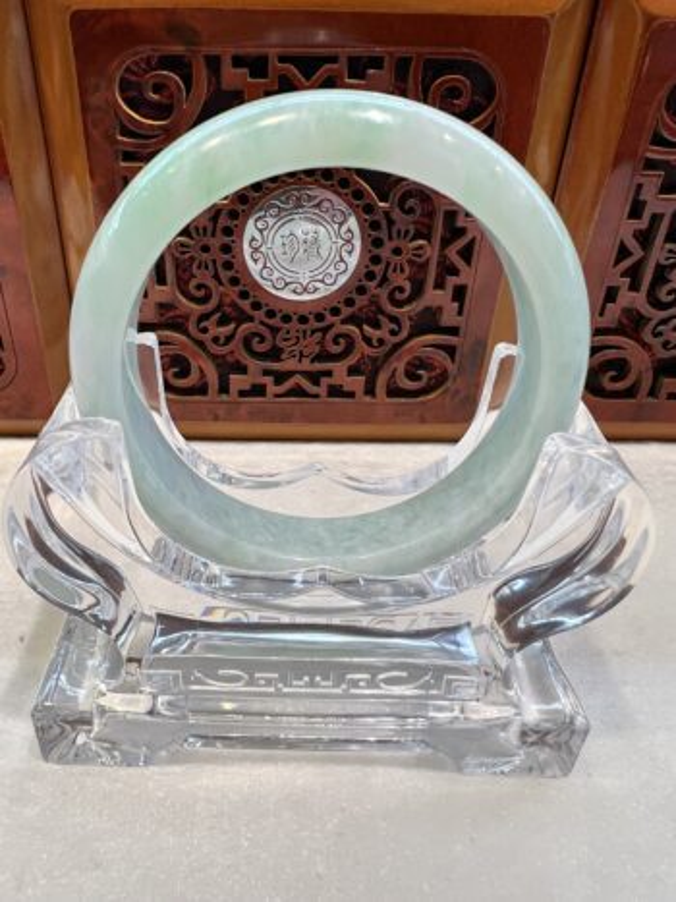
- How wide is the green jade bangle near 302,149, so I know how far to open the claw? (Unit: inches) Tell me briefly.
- The real-world width of the green jade bangle near 302,149 is close to 2.8 inches.
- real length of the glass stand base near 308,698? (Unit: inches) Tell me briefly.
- End to end, the glass stand base near 308,698 spans about 3.1 inches.
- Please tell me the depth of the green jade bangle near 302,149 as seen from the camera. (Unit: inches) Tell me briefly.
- The estimated depth of the green jade bangle near 302,149 from the camera is 7.2 inches.
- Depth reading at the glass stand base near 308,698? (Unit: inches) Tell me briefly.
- In this image, the depth of the glass stand base near 308,698 is roughly 8.0 inches.
